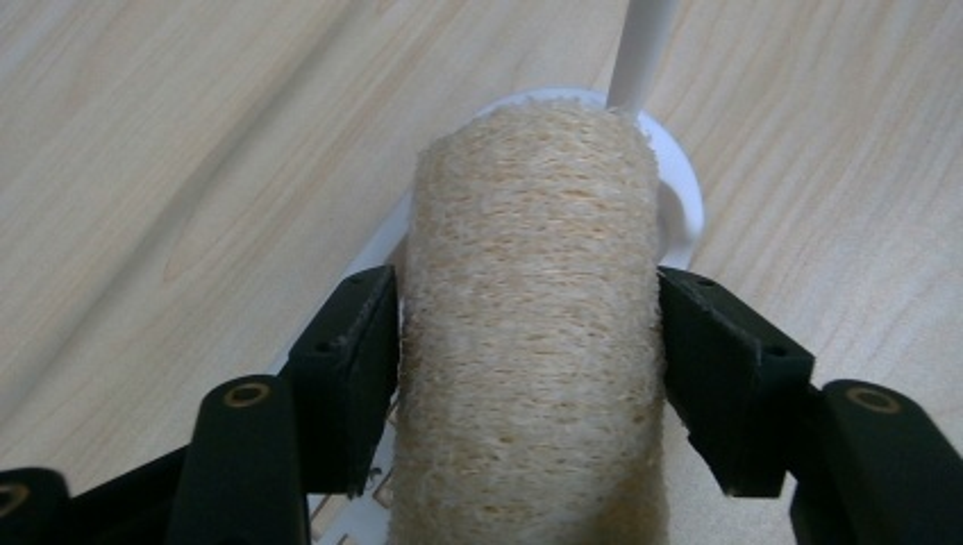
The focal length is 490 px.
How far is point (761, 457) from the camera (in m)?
0.067
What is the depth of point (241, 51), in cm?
15.2
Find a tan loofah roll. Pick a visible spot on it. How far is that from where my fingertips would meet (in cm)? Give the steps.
Where the fingertips would meet: at (523, 305), depth ≈ 11.4 cm
Tan loofah roll: at (534, 330), depth ≈ 6.4 cm
Forward = object depth - fingertip depth = 6.4 - 11.4 = -5.0 cm
Right of the fingertips ≈ -0.3 cm
Down from the fingertips ≈ 0.0 cm
Total distance = sqrt(forward^2 + right^2 + down^2) = sqrt((-5.0)^2 + (-0.3)^2 + 0.0^2) = 5.0 cm
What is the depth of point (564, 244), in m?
0.067
